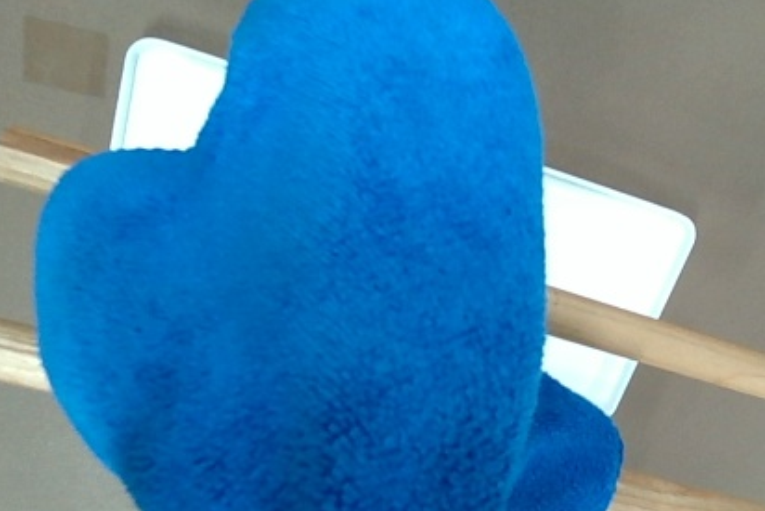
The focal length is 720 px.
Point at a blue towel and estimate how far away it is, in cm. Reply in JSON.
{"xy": [292, 309], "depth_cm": 13.7}
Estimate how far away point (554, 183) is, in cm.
29.8
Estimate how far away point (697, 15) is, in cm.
28.5
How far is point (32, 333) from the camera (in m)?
0.17
